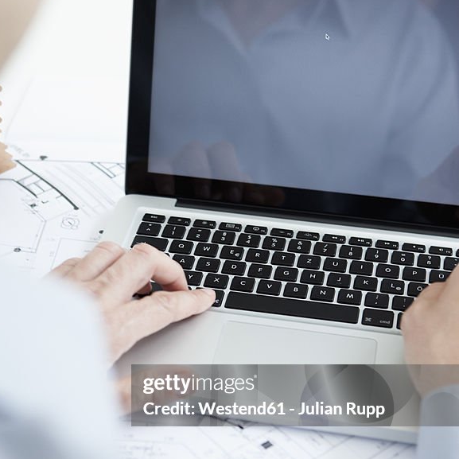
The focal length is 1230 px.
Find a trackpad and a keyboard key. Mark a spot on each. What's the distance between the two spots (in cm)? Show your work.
Trackpad: at (289, 347), depth: about 82.1 cm
Keyboard key: at (292, 307), depth: about 84.8 cm
Difference in the image plane: about 2.5 cm
Depth difference = 84.8 - 82.1 = 2.7 cm
Straight-line distance = sqrt(difference in the image plane^2 + depth difference^2) = sqrt(2.5^2 + 2.7^2) = 3.7 cm
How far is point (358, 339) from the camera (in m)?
0.825
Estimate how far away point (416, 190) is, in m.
0.907
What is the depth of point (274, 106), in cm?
91.0
